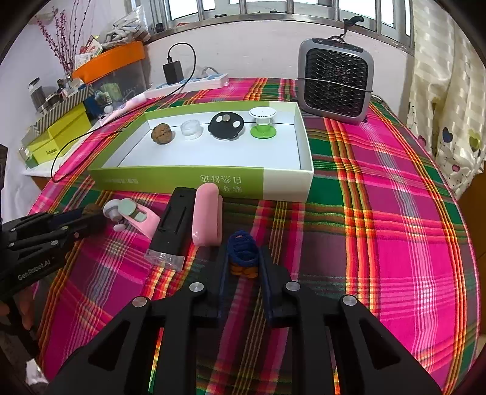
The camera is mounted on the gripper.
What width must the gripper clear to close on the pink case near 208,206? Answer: I'd say 2.0 cm.
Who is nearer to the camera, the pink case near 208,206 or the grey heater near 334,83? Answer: Going with the pink case.
